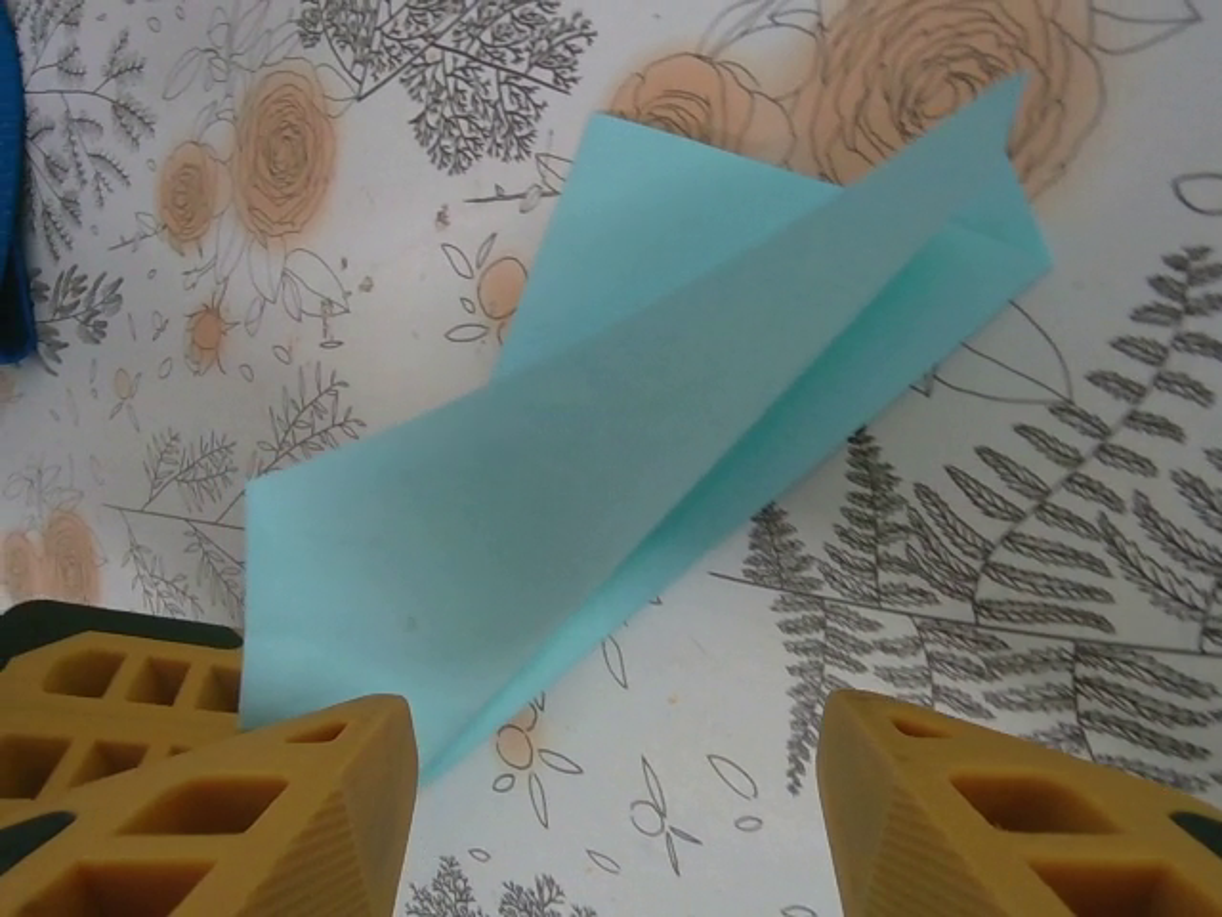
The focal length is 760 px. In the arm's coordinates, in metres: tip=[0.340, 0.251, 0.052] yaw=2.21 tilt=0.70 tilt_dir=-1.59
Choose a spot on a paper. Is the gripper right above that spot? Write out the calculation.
Paper: at (728, 306)
Where the gripper would land: (742, 652)
Gap right in the picture ≈ 0.008 m
Gap up in the picture ≈ 0.054 m
Picture right, in the arm's axes = (cos(yaw), sin(yaw)) = (cos(2.21), sin(2.21)) = (-0.597, 0.803)
Picture up, in the arm's axes = (-sin(yaw), cos(yaw)) = (-0.803, -0.597)
Move = gap right · picture right + gap up · picture up = 0.008 · (-0.597, 0.803) + 0.054 · (-0.803, -0.597) = (-0.048, -0.026) m
New position = tip + move = (0.340, 0.251) + (-0.048, -0.026) = (0.292, 0.225) m
Length of the move = √((-0.048)² + (-0.026)²) = 0.055 m
Lined up (within 0.02 m)? 0.055 ≥ 0.02, so no
